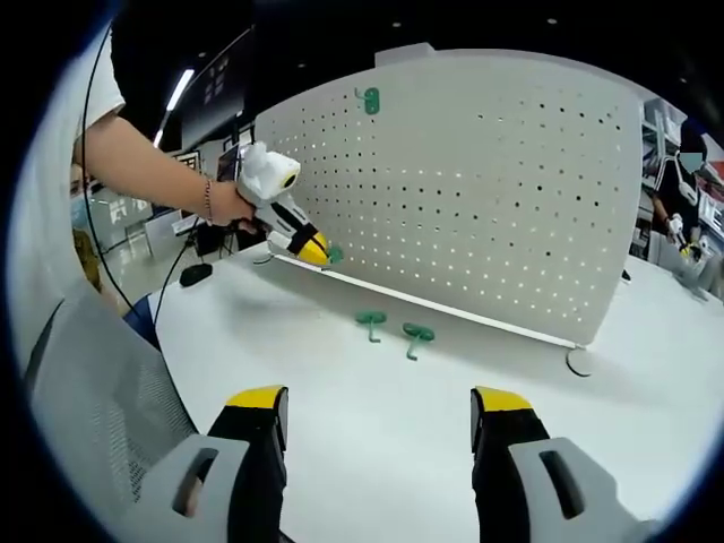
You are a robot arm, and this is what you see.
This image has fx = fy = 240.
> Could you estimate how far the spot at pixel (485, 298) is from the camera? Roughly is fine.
Roughly 12 inches.
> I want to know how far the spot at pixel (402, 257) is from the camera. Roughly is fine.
Close to 15 inches.
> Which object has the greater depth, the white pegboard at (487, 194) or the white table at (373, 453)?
The white pegboard is the more distant one.
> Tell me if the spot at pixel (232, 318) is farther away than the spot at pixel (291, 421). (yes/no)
yes
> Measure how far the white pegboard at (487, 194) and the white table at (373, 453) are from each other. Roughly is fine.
Straight line: 12 inches.
